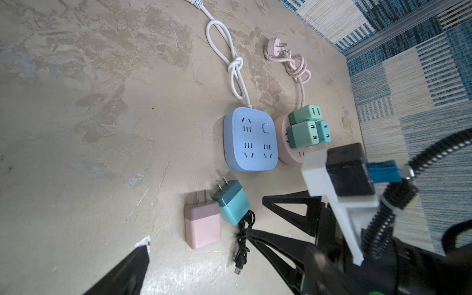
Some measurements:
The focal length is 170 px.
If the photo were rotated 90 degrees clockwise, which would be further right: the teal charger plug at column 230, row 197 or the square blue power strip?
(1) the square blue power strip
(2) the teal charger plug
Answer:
1
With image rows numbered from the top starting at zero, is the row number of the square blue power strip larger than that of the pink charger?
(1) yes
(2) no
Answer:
2
